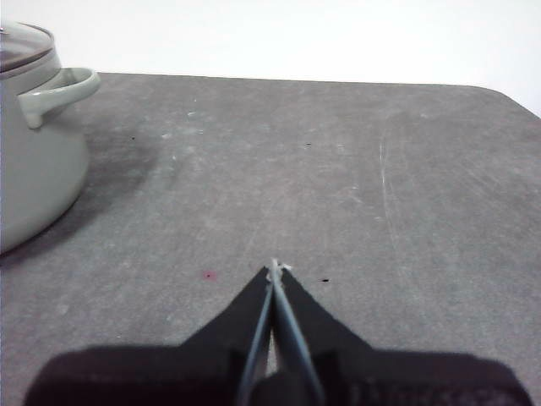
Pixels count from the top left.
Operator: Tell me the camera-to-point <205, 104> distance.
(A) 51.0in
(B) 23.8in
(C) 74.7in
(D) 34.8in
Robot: B
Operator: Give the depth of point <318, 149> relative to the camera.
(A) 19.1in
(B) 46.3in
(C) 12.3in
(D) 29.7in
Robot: A
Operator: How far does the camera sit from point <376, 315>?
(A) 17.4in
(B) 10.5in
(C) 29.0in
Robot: B
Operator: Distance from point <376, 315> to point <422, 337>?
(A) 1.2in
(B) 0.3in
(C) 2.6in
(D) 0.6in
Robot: A
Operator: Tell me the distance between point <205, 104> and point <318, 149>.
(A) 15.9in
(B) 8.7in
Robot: B
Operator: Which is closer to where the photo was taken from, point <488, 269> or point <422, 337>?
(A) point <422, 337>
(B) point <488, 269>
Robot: A
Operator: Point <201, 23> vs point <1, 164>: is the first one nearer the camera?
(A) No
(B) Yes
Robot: A
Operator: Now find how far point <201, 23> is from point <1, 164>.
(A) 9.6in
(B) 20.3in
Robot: B
